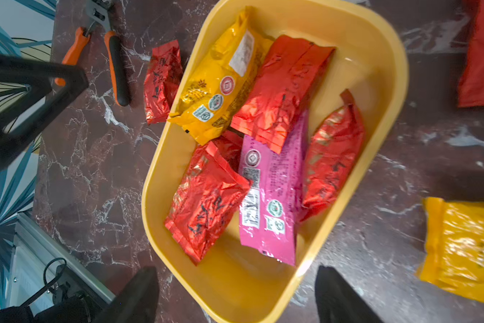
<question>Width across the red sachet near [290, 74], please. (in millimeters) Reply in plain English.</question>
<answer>In reality, the red sachet near [290, 74] is 48 mm wide.</answer>
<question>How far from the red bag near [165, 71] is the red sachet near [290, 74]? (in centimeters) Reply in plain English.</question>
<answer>Taking depth into account, the red sachet near [290, 74] and the red bag near [165, 71] are 15.0 cm apart.</answer>
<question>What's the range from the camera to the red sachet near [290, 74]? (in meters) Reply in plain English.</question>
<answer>Measured from the camera, the red sachet near [290, 74] is 0.206 m away.</answer>
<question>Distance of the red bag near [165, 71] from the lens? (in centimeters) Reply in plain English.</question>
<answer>The red bag near [165, 71] has a depth from the camera of 28.3 cm.</answer>
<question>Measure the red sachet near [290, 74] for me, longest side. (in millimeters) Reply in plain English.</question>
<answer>The estimated length of the red sachet near [290, 74] is 97 mm.</answer>
